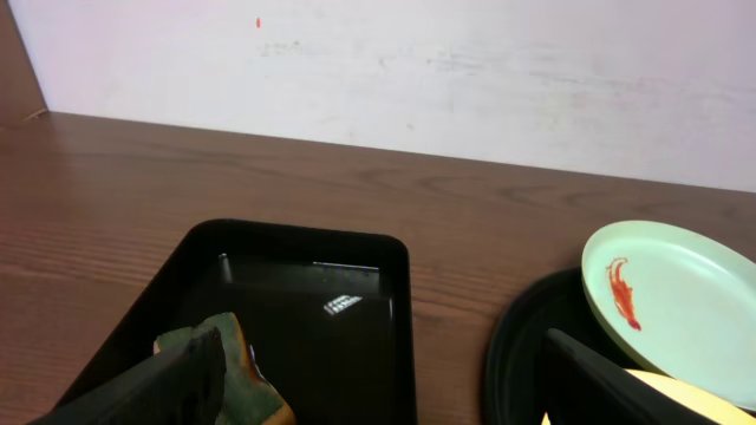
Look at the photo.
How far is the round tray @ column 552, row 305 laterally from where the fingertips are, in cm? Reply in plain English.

Lining my fingers up with the round tray @ column 552, row 305 takes a sideways move of 15.1 centimeters right.

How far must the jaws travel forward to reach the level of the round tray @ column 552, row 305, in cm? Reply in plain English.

Projected onto the approach axis, the distance from the fingertips to the round tray @ column 552, row 305 comes to 19.7 centimeters.

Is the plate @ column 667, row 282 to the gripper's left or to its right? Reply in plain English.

Relative to the gripper, the plate @ column 667, row 282 is on the right.

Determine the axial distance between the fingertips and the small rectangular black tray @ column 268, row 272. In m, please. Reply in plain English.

Measured along the approach axis, the fingertips are short of the small rectangular black tray @ column 268, row 272 by 0.215 meters.

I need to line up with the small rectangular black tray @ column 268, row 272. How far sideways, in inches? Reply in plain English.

Seen from the wrist camera, the small rectangular black tray @ column 268, row 272 is offset from the fingertips by 4.0 inches left.

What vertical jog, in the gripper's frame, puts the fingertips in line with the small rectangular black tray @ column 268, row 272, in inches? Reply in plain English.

The TCP, moving up or down in the gripper's own frame to center on the small rectangular black tray @ column 268, row 272, needs to go 5.0 inches down.

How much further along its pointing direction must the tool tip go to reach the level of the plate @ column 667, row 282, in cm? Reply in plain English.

Looking down the gripper's axis, the fingertips are behind the plate @ column 667, row 282 by 22.0 centimeters.

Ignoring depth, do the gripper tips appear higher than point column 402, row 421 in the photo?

Yes.

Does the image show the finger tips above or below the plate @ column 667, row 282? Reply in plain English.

The finger tips appear below the plate @ column 667, row 282 in the image.

